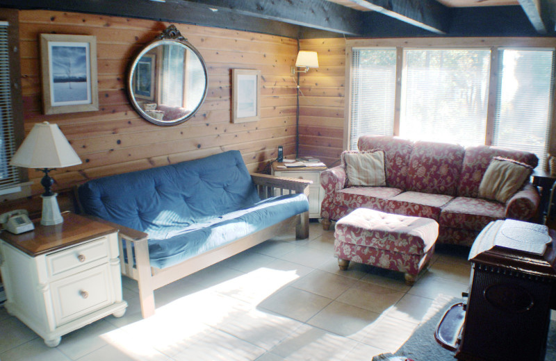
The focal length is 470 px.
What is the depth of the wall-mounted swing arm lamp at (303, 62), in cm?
505.1
